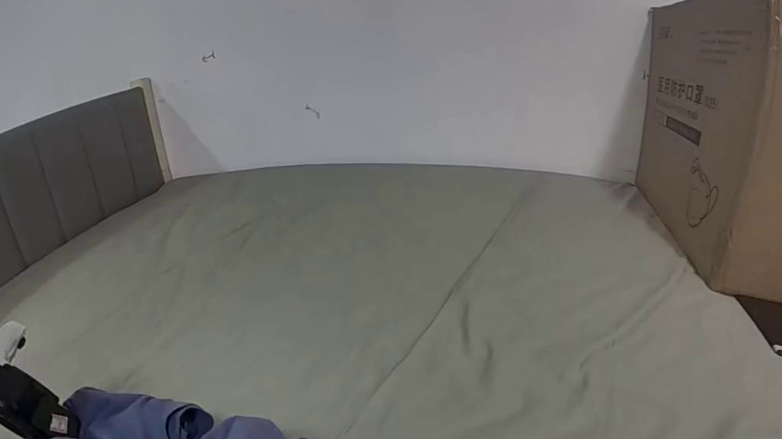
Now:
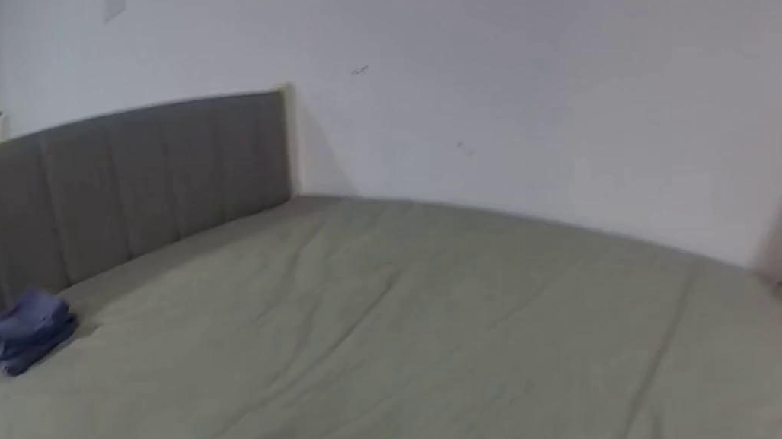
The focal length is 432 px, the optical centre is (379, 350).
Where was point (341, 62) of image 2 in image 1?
[192, 50]
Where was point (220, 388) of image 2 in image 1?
[110, 351]
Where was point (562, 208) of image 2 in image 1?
[408, 150]
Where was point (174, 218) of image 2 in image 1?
[58, 224]
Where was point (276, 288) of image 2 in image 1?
[150, 266]
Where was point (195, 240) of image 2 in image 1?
[80, 240]
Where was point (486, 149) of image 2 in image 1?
[332, 108]
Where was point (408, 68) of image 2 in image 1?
[253, 46]
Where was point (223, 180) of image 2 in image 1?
[97, 180]
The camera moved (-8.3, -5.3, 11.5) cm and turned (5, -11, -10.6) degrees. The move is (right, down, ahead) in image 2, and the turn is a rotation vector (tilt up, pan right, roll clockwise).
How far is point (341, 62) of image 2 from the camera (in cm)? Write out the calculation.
Same point in image 1: (192, 50)
Lens distortion: too large to triangulate
Depth ≈ 113.5 cm
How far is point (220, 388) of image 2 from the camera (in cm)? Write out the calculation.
Same point in image 1: (110, 351)
Lens distortion: too large to triangulate
Depth ≈ 48.1 cm
